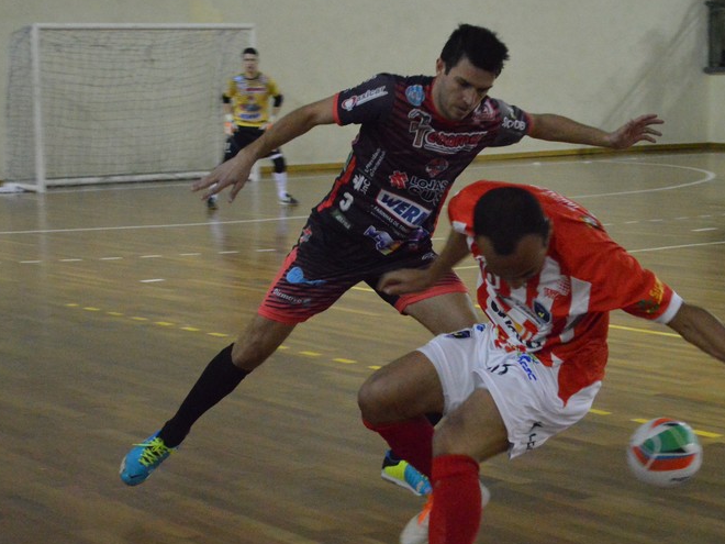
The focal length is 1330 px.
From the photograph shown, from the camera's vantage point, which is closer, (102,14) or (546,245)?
(546,245)

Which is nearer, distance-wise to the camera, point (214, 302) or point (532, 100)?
point (214, 302)

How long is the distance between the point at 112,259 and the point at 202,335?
3705mm

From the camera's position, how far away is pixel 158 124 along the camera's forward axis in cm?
2000

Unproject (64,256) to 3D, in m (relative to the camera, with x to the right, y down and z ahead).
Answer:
(-2.54, -0.13, 11.46)

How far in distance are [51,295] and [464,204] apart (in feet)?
20.1

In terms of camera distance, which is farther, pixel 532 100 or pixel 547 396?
pixel 532 100

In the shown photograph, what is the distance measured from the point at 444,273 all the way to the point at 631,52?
71.4ft

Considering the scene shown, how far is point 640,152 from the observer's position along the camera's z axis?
2512 centimetres

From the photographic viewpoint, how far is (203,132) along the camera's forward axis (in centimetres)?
2044

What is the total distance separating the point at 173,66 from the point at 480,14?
19.4 feet

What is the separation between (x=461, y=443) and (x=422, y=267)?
1.49 metres

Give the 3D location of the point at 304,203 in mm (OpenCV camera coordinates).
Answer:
(-694, -820, 16124)

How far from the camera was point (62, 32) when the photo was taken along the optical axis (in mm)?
18806

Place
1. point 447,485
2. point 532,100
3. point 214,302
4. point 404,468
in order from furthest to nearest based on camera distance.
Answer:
1. point 532,100
2. point 214,302
3. point 404,468
4. point 447,485

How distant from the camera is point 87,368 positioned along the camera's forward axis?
22.4ft

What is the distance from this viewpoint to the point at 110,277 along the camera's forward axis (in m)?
10.2

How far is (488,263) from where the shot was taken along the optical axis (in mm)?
3379

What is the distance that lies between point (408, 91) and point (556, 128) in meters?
0.63

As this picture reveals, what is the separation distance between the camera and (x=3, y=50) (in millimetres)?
18633

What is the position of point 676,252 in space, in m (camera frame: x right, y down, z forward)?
(2.61, -0.16, 11.03)

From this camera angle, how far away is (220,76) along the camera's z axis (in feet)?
66.7

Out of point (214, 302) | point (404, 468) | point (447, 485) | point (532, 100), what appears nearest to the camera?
point (447, 485)
